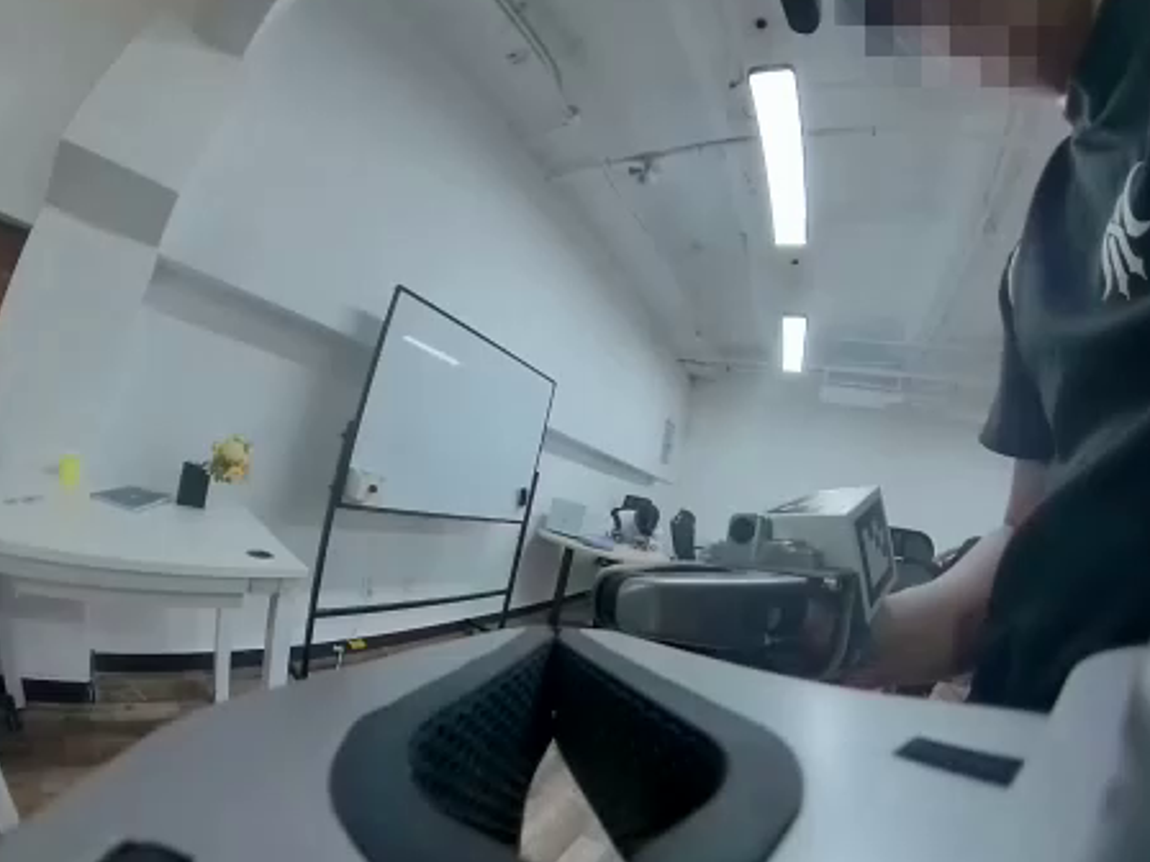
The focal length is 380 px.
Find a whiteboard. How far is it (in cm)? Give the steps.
Position in the image: (453, 414)
Endpoints: (429, 514), (475, 335)
Apparent size = √((475 - 429)² + (514 - 335)²) = 185 px
Actual size ≈ 86.0 cm
Depth = focal length · actual size / apparent size = 380 · 86.0 / 185 = 176.6 cm
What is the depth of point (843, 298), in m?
3.123
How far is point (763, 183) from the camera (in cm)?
218.3
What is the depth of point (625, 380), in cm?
360.0
